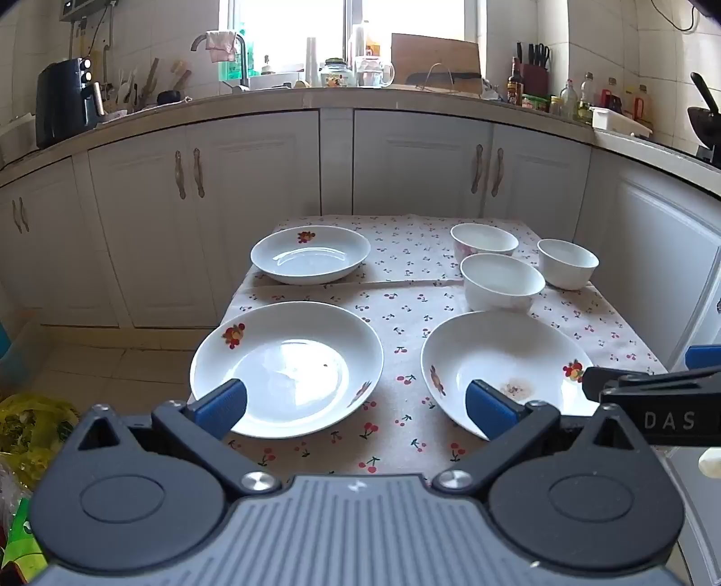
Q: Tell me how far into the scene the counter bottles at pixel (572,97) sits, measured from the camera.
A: That's 88.5 cm.
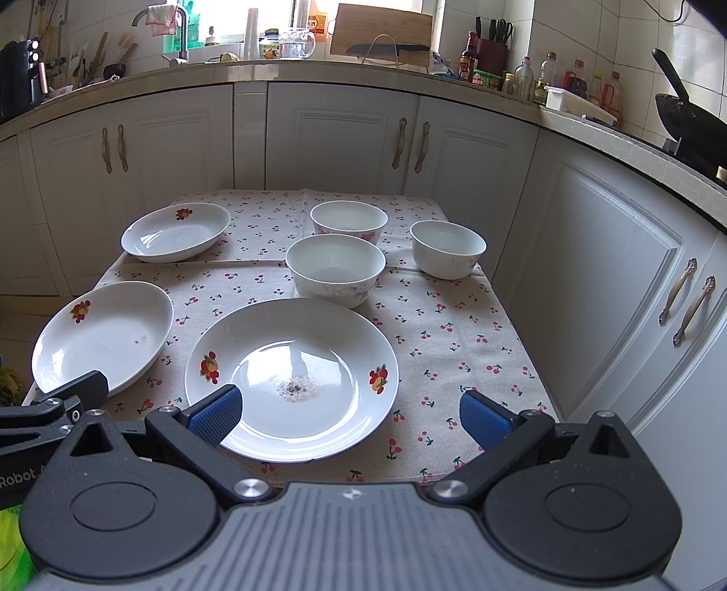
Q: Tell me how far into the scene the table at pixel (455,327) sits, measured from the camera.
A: That's 38.3 cm.
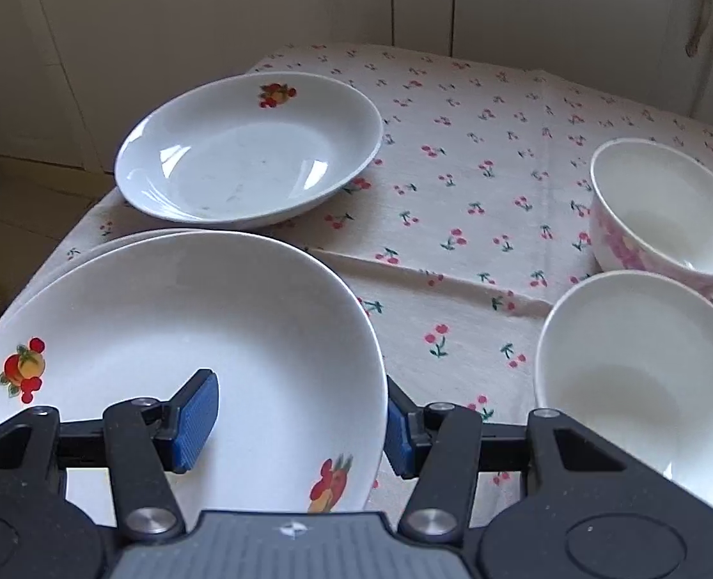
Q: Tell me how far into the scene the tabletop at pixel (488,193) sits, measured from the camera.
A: That's 30.5 cm.
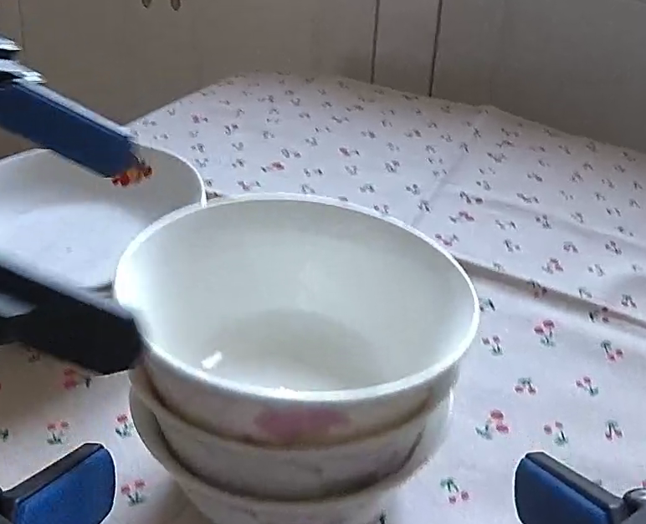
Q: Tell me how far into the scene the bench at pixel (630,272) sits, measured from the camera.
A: That's 37.5 cm.
